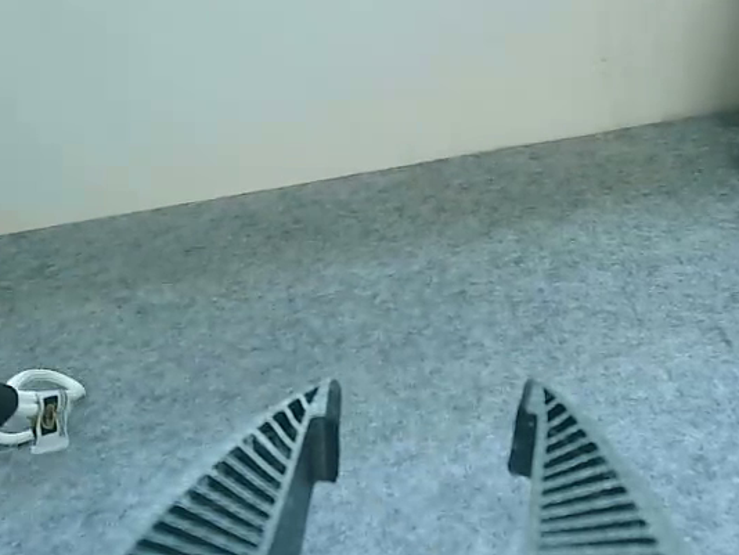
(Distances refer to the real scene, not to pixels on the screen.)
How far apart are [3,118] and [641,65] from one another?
0.470 meters

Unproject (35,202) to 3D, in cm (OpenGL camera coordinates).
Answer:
(-26.1, 5.8, -49.8)

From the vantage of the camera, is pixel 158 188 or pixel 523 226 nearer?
pixel 523 226

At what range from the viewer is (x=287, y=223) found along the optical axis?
18.19 inches

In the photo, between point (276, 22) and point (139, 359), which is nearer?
point (139, 359)

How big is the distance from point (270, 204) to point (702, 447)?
337mm

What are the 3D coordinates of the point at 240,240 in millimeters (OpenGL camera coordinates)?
(-93, 27, -453)

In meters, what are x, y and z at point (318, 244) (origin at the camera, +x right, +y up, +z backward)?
(-0.035, 0.023, -0.435)

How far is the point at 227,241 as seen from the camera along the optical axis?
456 mm

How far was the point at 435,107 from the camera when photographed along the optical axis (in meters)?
0.478

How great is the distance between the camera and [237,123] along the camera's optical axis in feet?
1.553

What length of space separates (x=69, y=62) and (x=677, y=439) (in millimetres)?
435

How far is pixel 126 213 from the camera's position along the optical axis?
509mm

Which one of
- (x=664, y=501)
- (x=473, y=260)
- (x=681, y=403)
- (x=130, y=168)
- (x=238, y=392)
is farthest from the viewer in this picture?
(x=130, y=168)

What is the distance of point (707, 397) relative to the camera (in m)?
0.285

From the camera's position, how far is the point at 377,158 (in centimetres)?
50.0

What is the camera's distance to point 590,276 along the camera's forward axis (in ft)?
1.200

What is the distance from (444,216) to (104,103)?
0.256 meters

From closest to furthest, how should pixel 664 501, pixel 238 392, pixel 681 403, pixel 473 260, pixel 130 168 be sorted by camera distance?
pixel 664 501
pixel 681 403
pixel 238 392
pixel 473 260
pixel 130 168

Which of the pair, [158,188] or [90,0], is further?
[158,188]

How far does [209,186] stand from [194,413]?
0.749 feet

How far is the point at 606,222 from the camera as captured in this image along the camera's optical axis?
1.330 ft

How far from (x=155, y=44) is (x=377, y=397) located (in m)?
0.290
